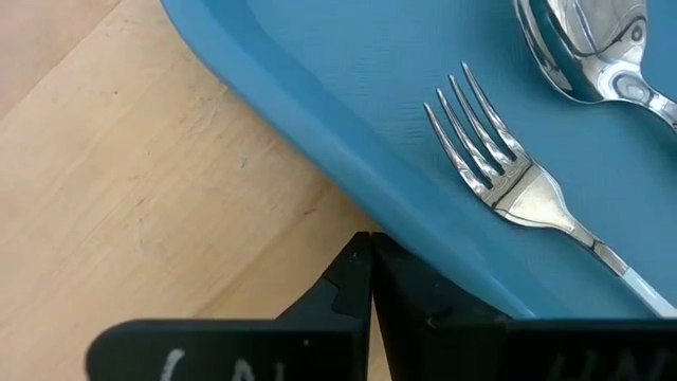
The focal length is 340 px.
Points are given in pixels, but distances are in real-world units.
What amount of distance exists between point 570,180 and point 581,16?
0.047 m

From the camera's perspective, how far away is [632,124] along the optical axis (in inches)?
4.04

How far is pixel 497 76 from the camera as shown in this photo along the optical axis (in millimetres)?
103

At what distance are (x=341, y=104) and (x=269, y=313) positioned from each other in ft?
0.219

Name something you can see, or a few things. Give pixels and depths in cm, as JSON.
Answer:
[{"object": "spoon bowl", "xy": [592, 48], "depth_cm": 9.6}, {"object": "tines", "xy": [481, 159], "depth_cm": 10.1}]

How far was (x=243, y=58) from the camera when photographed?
9.2 centimetres

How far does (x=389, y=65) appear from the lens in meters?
0.104

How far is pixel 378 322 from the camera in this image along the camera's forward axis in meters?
0.097

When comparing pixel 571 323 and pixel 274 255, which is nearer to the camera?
pixel 571 323

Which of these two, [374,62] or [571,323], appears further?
[374,62]

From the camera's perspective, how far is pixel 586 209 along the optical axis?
0.339 feet

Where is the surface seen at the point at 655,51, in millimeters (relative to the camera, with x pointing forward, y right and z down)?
(104, 97, -44)

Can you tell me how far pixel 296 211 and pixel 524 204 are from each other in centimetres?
6.8

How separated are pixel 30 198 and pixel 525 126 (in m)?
0.151

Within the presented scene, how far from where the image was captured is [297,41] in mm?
103

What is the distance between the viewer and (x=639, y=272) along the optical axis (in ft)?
0.341

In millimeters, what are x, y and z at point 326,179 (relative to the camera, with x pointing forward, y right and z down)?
(107, -5, -4)
